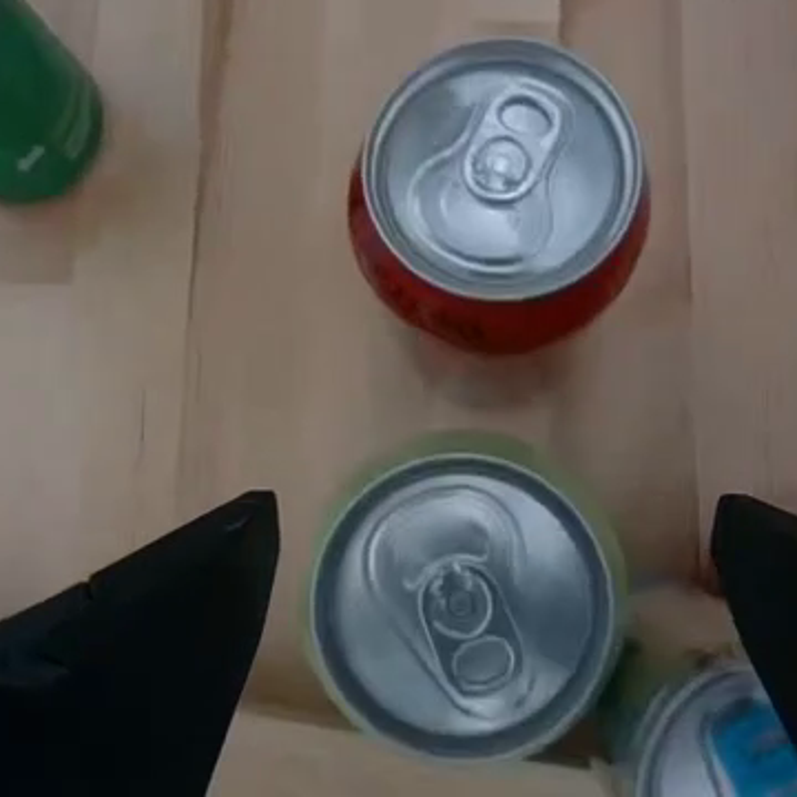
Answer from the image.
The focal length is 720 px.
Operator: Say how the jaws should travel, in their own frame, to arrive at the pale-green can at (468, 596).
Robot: left: 0.5 cm, down: 2.3 cm, forward: 1.5 cm
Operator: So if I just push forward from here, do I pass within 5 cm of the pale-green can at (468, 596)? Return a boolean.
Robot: true
